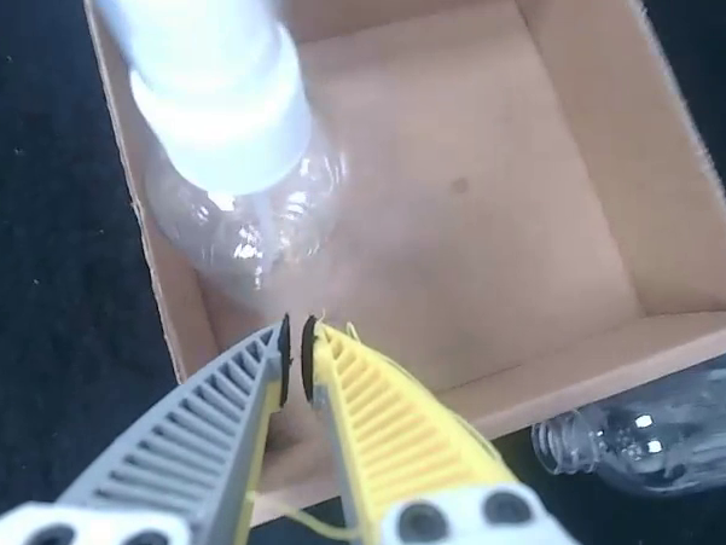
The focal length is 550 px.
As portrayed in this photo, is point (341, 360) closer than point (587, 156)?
Yes

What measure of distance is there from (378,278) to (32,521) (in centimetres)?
14.4

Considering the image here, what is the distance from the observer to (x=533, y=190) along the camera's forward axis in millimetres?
216

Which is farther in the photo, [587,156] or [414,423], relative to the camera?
[587,156]

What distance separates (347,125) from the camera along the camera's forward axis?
0.215 metres

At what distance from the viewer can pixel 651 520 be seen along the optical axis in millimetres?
192

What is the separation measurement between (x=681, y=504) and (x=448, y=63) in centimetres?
18.5

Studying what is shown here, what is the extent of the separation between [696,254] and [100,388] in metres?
0.202

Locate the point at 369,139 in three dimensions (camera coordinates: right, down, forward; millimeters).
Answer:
(2, -52, 214)

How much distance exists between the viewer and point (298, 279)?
19.9 cm

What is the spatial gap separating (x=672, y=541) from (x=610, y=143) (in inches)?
5.55

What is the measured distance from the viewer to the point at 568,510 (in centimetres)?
19.1

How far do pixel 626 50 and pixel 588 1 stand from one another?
0.023 metres

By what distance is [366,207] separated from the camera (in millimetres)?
208

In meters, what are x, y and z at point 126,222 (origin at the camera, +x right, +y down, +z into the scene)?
(-0.086, -0.018, 0.197)

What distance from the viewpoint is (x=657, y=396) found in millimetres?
194

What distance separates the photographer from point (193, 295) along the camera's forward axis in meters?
0.183

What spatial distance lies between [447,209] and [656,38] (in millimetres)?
125

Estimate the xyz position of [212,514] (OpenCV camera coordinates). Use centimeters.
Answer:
(-2.2, 3.5, 7.9)

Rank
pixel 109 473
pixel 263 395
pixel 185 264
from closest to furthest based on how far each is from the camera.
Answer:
pixel 109 473 → pixel 263 395 → pixel 185 264

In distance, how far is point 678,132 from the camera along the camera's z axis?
0.582 ft

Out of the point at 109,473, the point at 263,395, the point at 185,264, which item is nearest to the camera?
the point at 109,473

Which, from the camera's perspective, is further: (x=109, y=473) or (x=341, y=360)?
(x=341, y=360)
